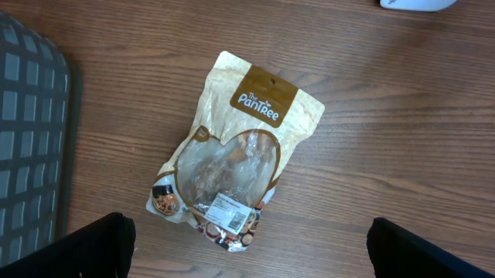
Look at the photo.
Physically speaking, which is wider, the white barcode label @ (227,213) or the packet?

the packet

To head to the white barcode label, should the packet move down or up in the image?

down

